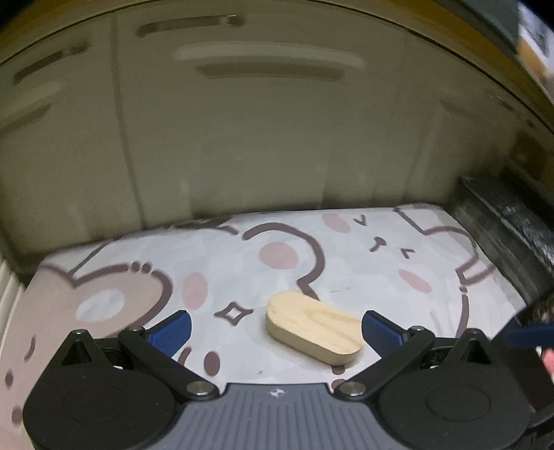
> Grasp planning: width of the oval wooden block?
4.8 centimeters or so.
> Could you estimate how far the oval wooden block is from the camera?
Roughly 20.6 centimeters.
